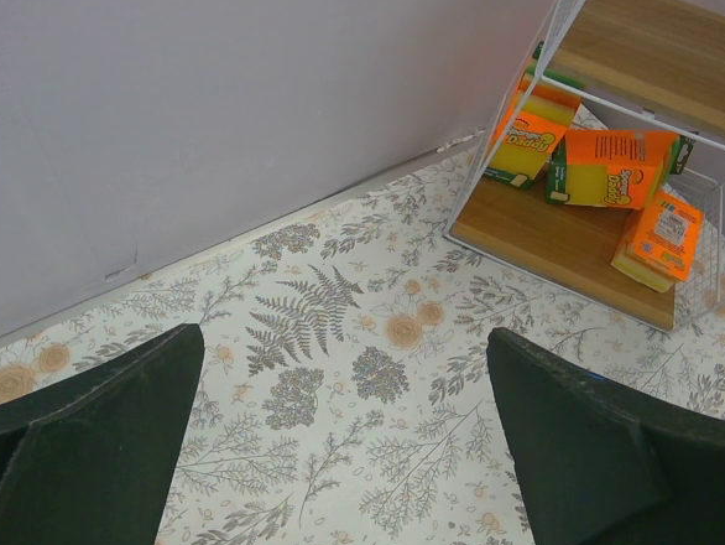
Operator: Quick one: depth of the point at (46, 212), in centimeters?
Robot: 34.5 centimeters
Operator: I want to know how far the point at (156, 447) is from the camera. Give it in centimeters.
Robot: 11.4 centimeters
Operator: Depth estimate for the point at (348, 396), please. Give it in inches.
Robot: 17.0 inches
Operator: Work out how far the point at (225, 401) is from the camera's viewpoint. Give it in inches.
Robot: 16.1 inches
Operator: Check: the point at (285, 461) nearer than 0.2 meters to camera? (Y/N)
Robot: N
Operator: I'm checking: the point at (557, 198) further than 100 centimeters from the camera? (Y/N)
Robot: N
